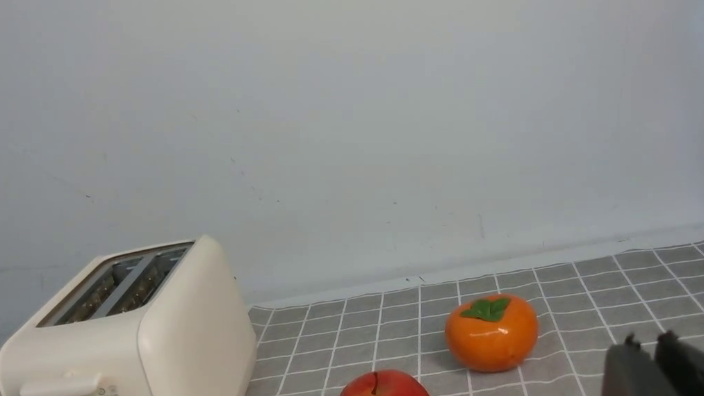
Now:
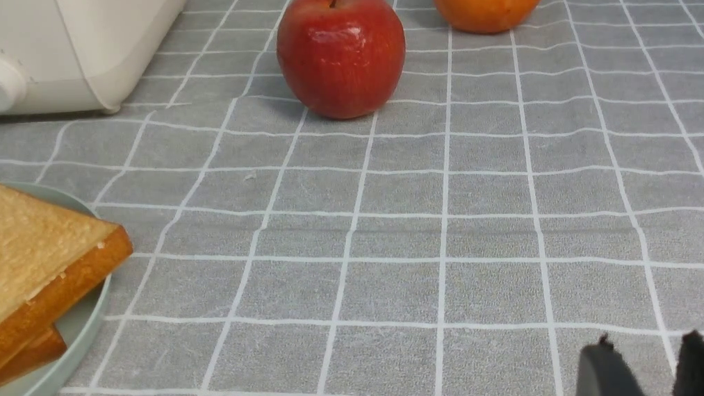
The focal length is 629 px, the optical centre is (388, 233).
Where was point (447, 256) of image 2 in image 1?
out of view
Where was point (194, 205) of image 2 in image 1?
out of view
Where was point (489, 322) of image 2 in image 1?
out of view
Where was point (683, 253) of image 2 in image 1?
out of view
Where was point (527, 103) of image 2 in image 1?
out of view
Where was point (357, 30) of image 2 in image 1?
out of view
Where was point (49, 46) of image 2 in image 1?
out of view
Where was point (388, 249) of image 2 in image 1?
out of view
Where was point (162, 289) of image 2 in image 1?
out of view
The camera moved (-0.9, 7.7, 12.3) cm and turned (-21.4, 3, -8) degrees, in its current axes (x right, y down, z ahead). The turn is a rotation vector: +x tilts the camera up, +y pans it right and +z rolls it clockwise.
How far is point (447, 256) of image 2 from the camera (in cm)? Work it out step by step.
Match in image 1: out of view, so can't triangulate
Estimated depth: about 33.7 cm
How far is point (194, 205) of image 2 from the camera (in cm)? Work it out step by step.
Match in image 1: out of view, so can't triangulate
Estimated depth: about 37.2 cm
